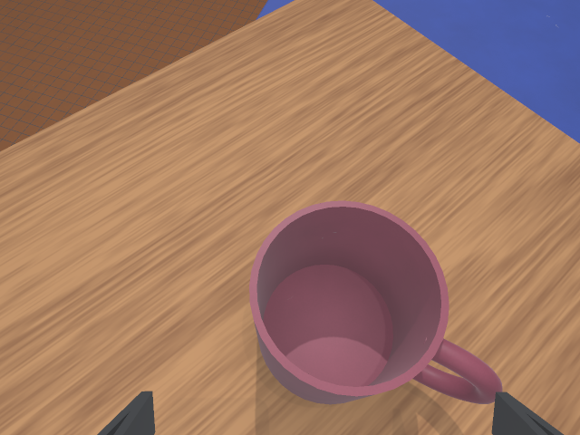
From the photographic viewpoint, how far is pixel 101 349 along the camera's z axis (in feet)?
0.699

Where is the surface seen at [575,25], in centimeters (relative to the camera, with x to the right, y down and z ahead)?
(26.0, -17.4, 35.6)

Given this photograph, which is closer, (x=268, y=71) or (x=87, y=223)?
(x=87, y=223)

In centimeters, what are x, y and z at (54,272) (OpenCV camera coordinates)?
(-13.9, 3.3, 23.2)

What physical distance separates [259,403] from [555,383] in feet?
0.525

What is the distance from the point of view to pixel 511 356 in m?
0.218

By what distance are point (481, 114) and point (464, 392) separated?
0.212 metres

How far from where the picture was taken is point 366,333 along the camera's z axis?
21.7cm

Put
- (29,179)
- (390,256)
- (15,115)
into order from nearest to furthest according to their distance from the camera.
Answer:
(390,256), (29,179), (15,115)

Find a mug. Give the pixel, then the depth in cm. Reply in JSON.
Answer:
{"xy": [357, 308], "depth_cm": 22.4}

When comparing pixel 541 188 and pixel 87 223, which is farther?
pixel 541 188

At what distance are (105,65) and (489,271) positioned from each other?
1.636m

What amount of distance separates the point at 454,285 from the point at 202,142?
192mm

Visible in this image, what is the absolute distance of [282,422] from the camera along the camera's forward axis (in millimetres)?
199

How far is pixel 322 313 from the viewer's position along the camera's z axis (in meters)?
0.222

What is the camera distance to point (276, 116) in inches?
11.53

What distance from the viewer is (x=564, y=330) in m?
0.225

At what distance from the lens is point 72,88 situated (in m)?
1.449
